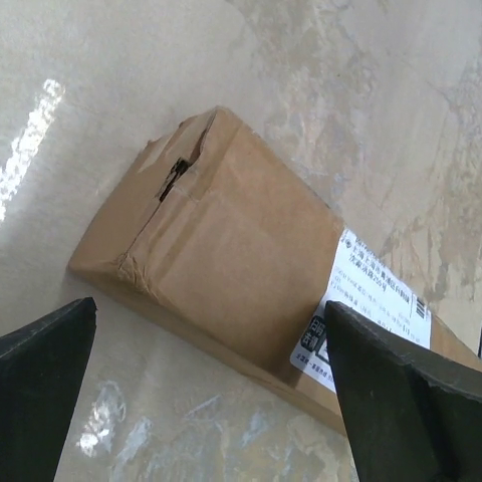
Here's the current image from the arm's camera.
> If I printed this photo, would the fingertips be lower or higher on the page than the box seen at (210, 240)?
Lower
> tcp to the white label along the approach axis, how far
1.7cm
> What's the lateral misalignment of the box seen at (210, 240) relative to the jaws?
Right 0.2cm
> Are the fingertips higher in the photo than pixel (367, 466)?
Yes
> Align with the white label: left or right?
Right
